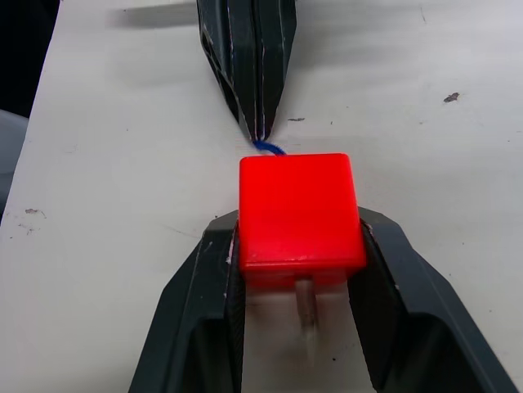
(1) Width across the red block, please.
Solution: 2.8 centimeters
